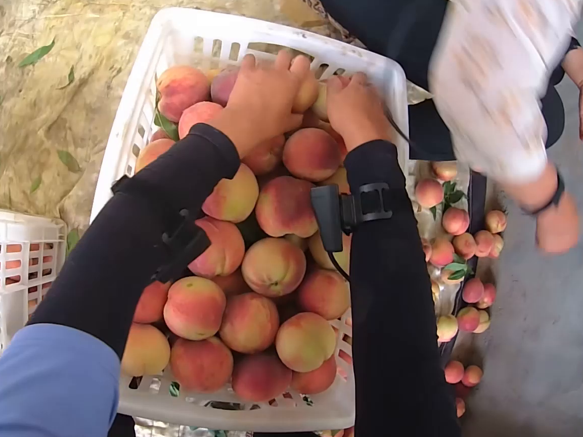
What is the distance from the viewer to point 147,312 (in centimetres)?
32.4

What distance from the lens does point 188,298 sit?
0.324m

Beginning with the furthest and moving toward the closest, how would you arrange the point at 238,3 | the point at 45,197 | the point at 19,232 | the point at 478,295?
1. the point at 478,295
2. the point at 238,3
3. the point at 45,197
4. the point at 19,232

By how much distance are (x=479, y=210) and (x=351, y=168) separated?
0.687 metres

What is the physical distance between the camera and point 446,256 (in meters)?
0.688

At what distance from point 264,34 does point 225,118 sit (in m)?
0.133

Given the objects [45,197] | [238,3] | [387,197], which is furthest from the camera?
[238,3]

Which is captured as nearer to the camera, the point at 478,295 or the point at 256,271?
the point at 256,271

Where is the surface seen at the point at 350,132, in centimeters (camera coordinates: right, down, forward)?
(6.5, -9.2, 32.5)

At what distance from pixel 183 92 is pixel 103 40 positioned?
45.4 centimetres

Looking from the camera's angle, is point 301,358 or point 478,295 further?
point 478,295

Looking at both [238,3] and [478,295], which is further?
[478,295]

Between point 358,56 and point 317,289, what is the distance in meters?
0.312

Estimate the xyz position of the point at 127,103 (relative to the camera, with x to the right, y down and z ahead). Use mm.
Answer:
(-175, -124, 285)

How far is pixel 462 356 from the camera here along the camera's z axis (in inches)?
30.80

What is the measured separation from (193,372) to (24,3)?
104.2 cm

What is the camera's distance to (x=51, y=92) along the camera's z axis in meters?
0.506

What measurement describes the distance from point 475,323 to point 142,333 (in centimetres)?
81.5

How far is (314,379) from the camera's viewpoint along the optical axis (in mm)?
379

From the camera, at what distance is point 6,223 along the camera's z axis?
12.00 inches

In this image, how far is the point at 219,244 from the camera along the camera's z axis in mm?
352

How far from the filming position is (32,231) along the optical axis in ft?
1.268

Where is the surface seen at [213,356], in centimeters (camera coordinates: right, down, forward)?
(-8.8, 16.8, 33.8)
